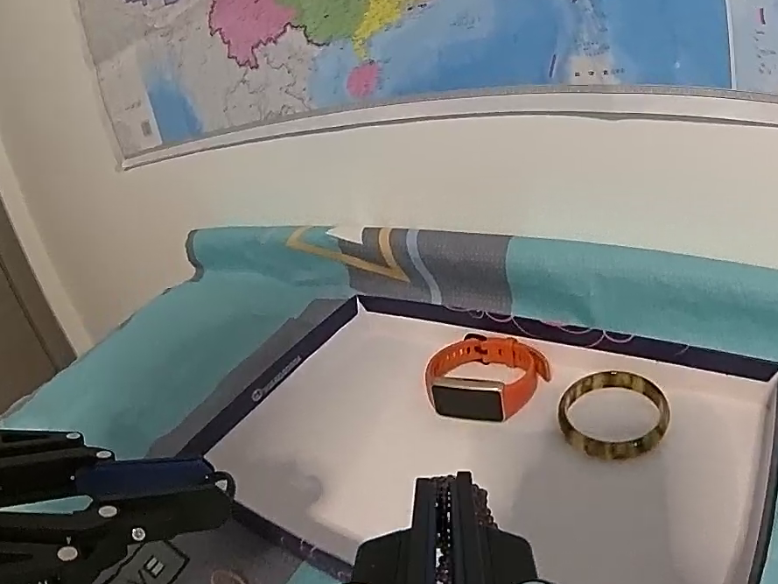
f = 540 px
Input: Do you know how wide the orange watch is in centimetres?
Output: 6.9 cm
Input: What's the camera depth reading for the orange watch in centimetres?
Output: 29.9 cm
